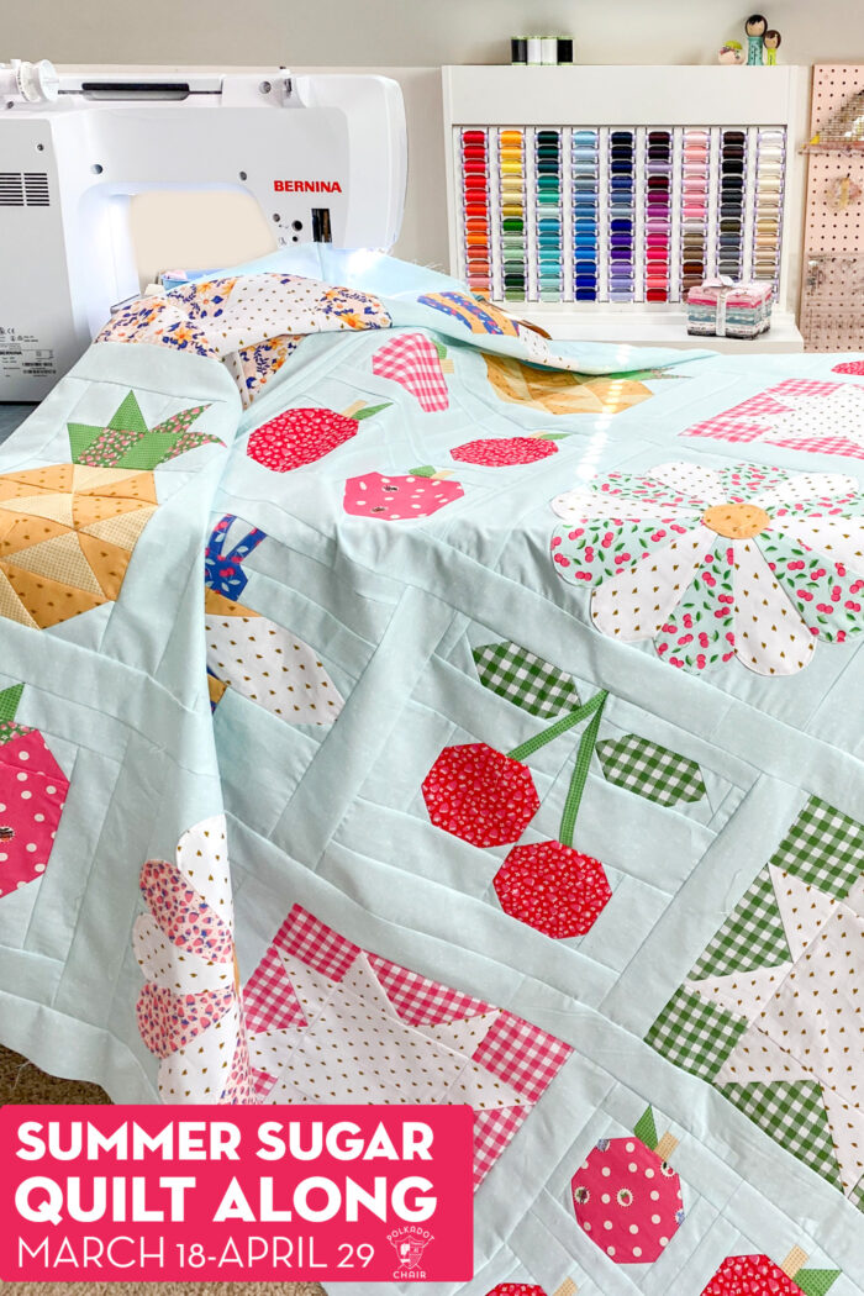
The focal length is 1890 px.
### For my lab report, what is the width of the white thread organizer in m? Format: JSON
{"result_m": 0.48}

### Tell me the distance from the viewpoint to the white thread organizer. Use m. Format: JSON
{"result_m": 2.56}

